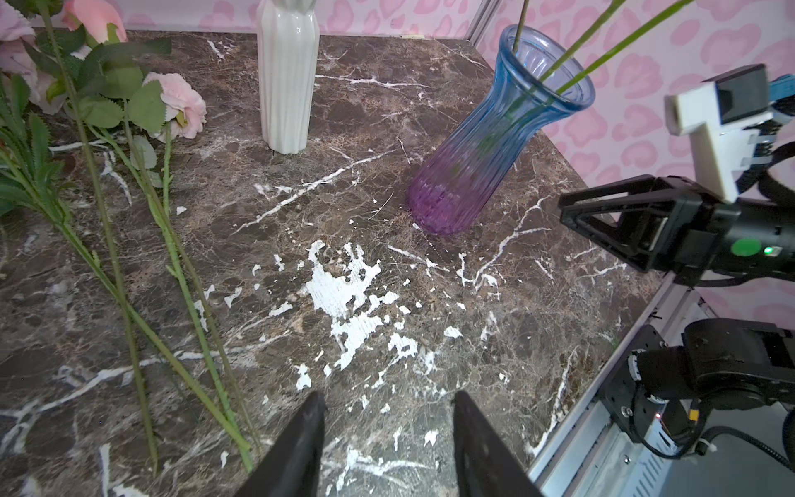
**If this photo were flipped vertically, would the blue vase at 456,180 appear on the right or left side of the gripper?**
right

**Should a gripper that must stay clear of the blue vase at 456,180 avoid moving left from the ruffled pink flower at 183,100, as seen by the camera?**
no

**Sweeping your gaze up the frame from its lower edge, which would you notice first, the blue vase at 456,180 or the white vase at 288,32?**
the blue vase

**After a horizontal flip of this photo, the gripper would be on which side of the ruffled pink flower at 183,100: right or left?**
left

